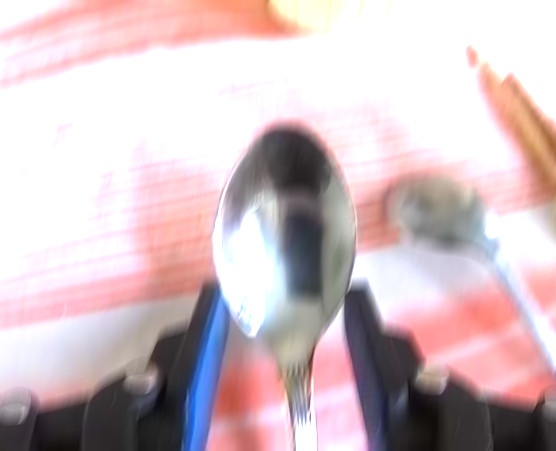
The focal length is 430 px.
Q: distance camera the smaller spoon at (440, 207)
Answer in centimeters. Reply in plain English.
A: The smaller spoon at (440, 207) has a depth from the camera of 14 centimeters.
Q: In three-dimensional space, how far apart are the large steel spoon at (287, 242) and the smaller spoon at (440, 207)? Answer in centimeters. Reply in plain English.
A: In the real scene, the large steel spoon at (287, 242) and the smaller spoon at (440, 207) are separated by 6 centimeters, point to point.
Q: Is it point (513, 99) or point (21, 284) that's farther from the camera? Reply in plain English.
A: Of point (513, 99) and point (21, 284), the one sitting further away is point (513, 99).
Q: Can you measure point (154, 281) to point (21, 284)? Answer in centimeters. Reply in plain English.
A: The real-world distance between point (154, 281) and point (21, 284) is approximately 5 centimeters.
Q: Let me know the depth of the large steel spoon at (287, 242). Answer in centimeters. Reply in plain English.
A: The depth of the large steel spoon at (287, 242) is 11 centimeters.
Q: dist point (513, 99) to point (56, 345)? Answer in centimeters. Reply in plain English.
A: The Euclidean distance from point (513, 99) to point (56, 345) measures 22 centimeters.
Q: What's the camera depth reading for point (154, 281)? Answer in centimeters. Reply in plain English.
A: Point (154, 281) sits 14 centimeters from the camera.
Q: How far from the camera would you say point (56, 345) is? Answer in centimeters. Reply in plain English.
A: The depth of point (56, 345) is 12 centimeters.
